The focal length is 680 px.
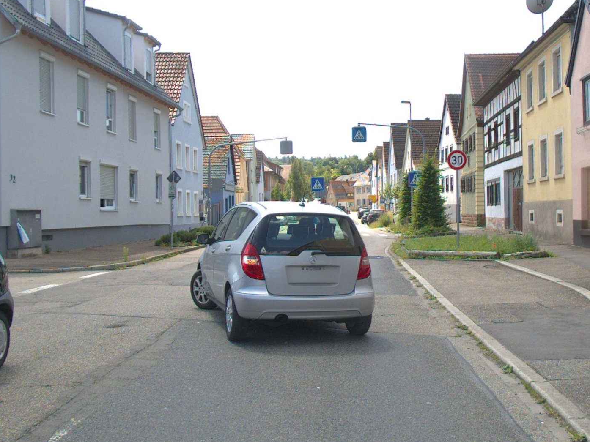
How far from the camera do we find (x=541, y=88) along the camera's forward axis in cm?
2638

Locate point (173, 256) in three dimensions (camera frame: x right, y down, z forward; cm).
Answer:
(-408, 112, 2336)

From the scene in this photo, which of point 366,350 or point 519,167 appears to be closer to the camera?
point 366,350

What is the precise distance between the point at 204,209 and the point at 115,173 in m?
14.8

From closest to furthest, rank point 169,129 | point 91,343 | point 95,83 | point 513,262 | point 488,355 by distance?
1. point 488,355
2. point 91,343
3. point 513,262
4. point 95,83
5. point 169,129

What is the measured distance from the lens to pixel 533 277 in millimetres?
13942

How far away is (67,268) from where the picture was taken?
1798cm

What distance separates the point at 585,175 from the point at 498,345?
14949 millimetres

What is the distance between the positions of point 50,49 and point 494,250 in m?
15.4

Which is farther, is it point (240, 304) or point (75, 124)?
point (75, 124)

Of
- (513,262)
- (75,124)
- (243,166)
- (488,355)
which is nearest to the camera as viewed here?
(488,355)

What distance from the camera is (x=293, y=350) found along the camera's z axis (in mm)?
7535

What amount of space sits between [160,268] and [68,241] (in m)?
7.08

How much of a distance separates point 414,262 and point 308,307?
1170cm

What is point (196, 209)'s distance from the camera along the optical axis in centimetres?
4263

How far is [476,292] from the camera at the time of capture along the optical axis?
12170 millimetres

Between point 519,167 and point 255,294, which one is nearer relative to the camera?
point 255,294

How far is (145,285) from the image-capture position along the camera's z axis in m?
14.1

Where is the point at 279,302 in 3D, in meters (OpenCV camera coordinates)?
(-0.17, 0.86, 7.61)

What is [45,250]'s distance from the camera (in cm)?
2278

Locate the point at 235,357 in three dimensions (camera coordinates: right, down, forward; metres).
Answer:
(-0.65, 1.42, 7.54)

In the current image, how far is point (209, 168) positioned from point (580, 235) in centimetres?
2740

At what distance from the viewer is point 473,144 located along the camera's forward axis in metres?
45.0
